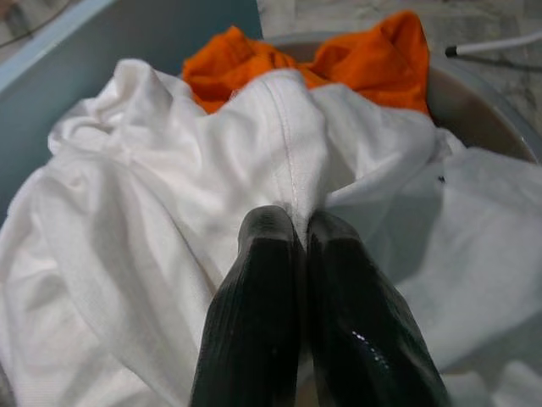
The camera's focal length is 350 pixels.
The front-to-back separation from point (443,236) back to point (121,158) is 4 cm.
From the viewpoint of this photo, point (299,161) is 11 cm away.
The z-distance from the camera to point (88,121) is 24 cm.
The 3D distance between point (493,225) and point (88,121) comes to 25 cm.
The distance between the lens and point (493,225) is 13 cm.
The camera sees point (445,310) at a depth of 12 cm.
